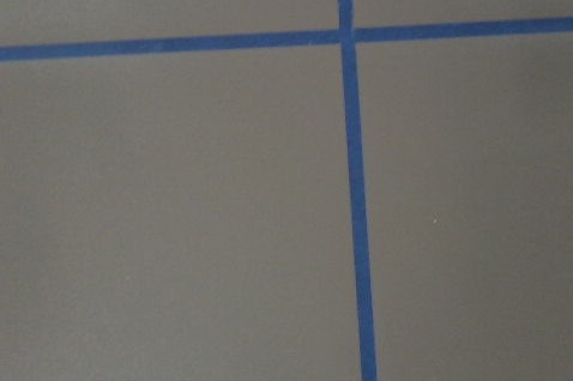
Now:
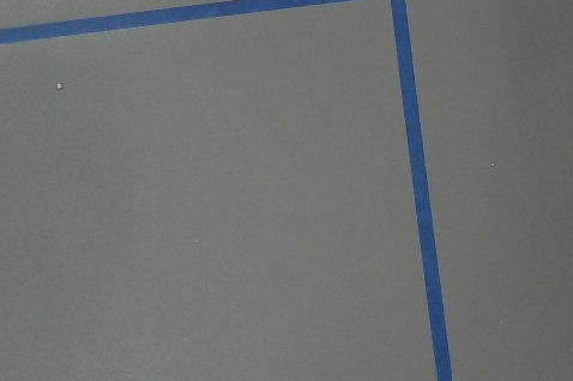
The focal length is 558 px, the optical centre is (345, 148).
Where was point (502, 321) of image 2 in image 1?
out of view
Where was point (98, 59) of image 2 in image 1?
[37, 88]
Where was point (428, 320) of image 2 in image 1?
[358, 377]
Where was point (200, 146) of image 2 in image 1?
[137, 185]
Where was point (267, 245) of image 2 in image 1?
[199, 290]
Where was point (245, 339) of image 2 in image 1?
out of view
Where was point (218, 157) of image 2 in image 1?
[155, 197]
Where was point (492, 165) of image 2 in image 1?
[433, 224]
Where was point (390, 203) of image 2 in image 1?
[327, 255]
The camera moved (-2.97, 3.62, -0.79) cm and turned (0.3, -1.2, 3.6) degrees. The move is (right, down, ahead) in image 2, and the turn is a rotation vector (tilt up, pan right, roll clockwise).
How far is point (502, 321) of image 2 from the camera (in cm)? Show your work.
Match in image 1: out of view, so can't triangulate
Depth ≈ 37.3 cm
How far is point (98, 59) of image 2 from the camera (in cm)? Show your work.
Match in image 1: (37, 88)
Lens distortion: small
Corrected for the turn = (37, 88) rotated by (-0.3, 1.2, -3.6) degrees = (49, 110)
Shift in y = 110 - 59 = 51 px
Pixels from centre = 110 - 148 = -38 px
Depth = (focal length · move down - pixels from centre · move ahead) / shift = (558 · 3.62 - (-38) · (-0.79)) / 51 = (2019.96 - 30.02) / 51 = 1989.94 / 51 = 39.0 cm
